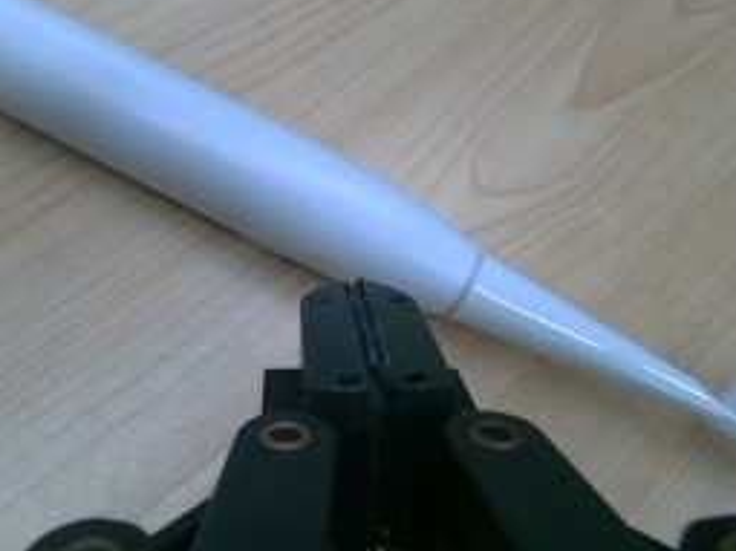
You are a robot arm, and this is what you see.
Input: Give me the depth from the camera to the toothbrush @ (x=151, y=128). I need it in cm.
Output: 12.4
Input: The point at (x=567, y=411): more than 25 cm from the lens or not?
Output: no
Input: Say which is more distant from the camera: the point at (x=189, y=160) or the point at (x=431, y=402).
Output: point at (x=189, y=160)
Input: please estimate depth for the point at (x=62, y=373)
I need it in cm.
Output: 11.7
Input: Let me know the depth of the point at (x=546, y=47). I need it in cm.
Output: 18.5
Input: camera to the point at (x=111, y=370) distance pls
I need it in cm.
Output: 12.0
